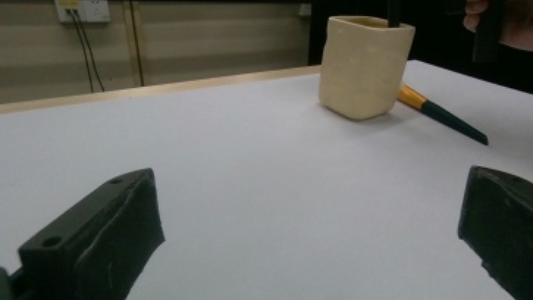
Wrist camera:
To get to the wall socket at (93, 8) in this view, which way must the cup at (367, 46) slide, left or right?
A: right
B: left
B
Would a 14 centimetres gap between the fingers be too small for the cup at (367, 46)?
A: No
B: Yes
A
The cup at (367, 46) doesn't move, so does the wall socket at (93, 8) have to travel farther from the camera or closer to the camera to get to it?
A: closer
B: farther
A
